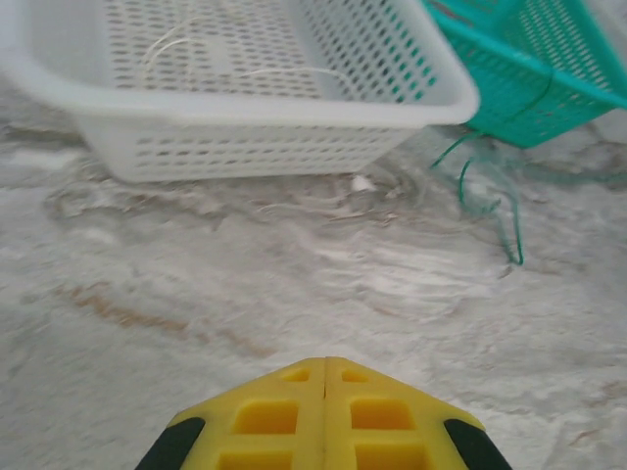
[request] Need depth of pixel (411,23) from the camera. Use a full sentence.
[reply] From the viewpoint of this photo, pixel (411,23) is 11.4 in away.
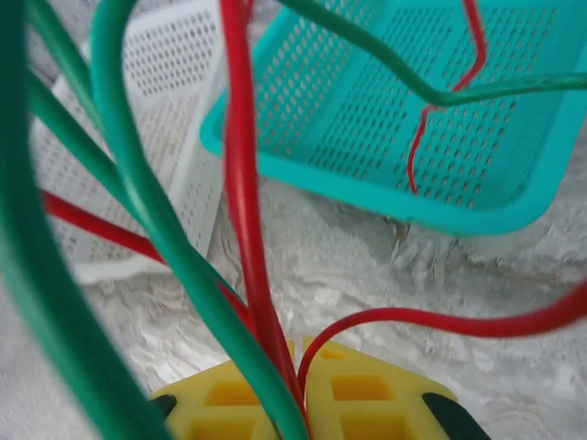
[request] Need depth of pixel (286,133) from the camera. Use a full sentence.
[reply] From the viewpoint of this photo, pixel (286,133) is 14.6 in away.
